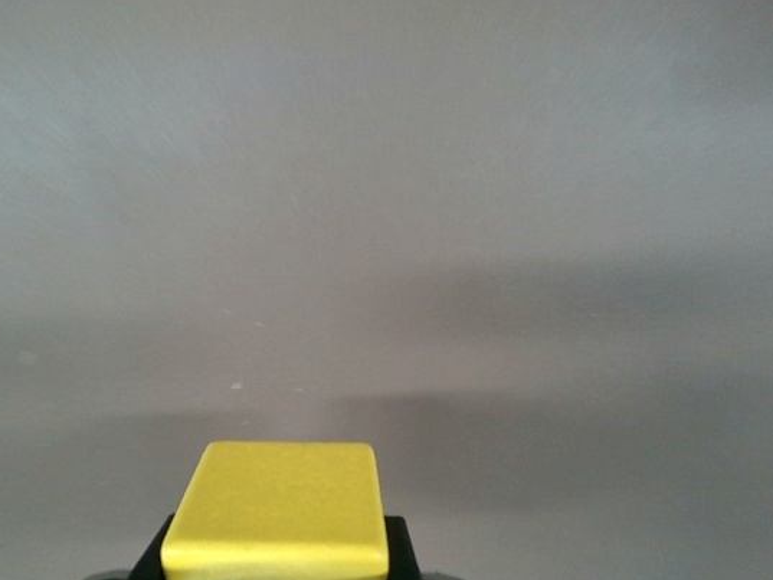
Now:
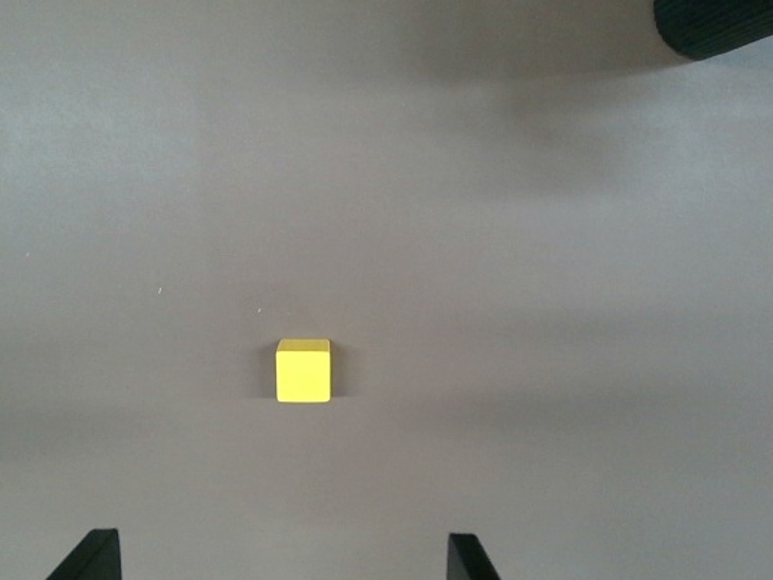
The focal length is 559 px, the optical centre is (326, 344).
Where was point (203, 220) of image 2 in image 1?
[99, 201]
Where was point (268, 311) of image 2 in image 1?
[253, 386]
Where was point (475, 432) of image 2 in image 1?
out of view
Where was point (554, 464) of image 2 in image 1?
out of view
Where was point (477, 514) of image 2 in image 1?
out of view
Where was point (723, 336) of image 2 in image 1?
out of view
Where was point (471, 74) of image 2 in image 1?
out of view
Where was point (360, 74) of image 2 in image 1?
out of view
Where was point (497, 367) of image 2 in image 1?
[746, 475]
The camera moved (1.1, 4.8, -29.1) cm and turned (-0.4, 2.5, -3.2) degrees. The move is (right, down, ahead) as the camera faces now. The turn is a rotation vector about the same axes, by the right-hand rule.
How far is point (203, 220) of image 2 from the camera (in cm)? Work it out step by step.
Same point in image 1: (99, 201)
Lens distortion: small
Corrected for the turn = (99, 201) rotated by (0.4, -2.5, 3.2) degrees = (78, 181)
Shift in x = 78 − 203 = -125 px
Pixels from centre = 78 − 326 = -248 px
Depth = (focal length × move right − pixels from centre × move ahead) / shift = (559 × 1.1 − (-248) × (-29.1)) / (-125) = (614.9 − 7216.8) / (-125) = -6601.9 / (-125) = 52.8 cm
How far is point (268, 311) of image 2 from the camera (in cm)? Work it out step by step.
Same point in image 1: (253, 386)
Lens distortion: small
Corrected for the turn = (253, 386) rotated by (0.4, -2.5, 3.2) degrees = (226, 378)
Shift in y = 378 − 311 = 67 px
Pixels from centre = 378 − 344 = 34 px
Depth = (focal length × move down − pixels from centre × move ahead) / shift = (559 × 4.8 − 34 × (-29.1)) / 67 = (2683.2 − (-989.4)) / 67 = 3672.6 / 67 = 54.8 cm
